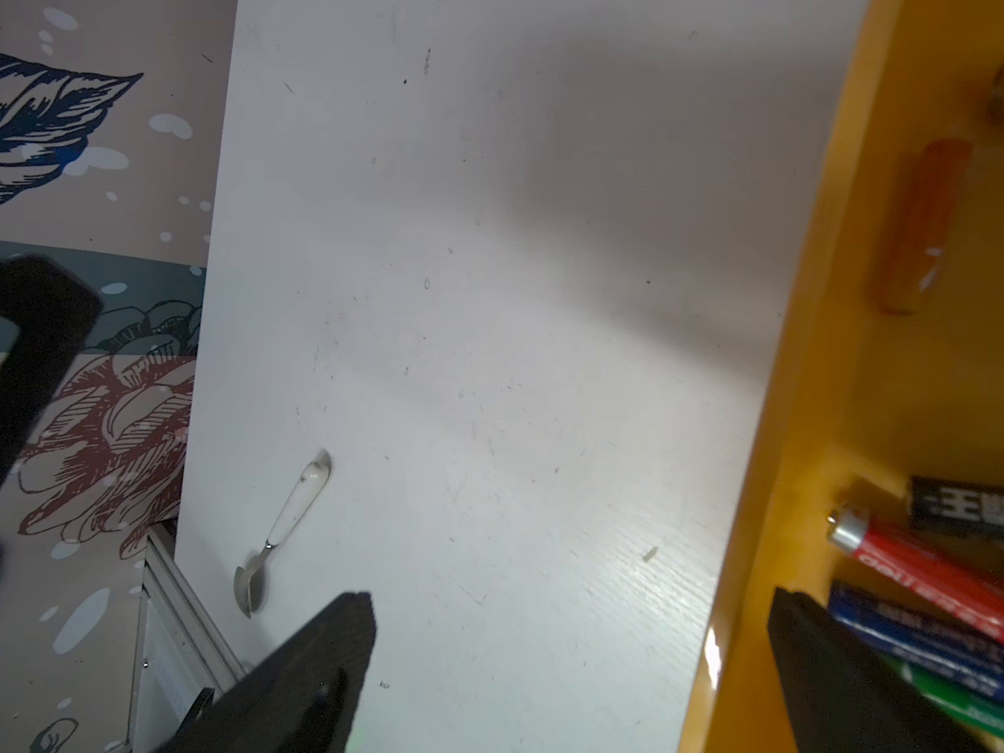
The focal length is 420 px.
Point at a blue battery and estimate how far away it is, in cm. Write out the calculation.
Location: (949, 649)
Edge pixels: (930, 670), (949, 623)
Size in the image = √((949 - 930)² + (670 - 623)²) = 51 px
Real size ≈ 1.3 cm
Distance from the camera = focal length × real size / size in the image = 420 × 1.3 / 51 = 10.7 cm
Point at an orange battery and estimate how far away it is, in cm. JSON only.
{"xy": [932, 192], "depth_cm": 11.6}
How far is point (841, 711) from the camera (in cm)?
7.3
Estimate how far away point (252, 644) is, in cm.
33.3
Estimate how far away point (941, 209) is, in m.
0.115
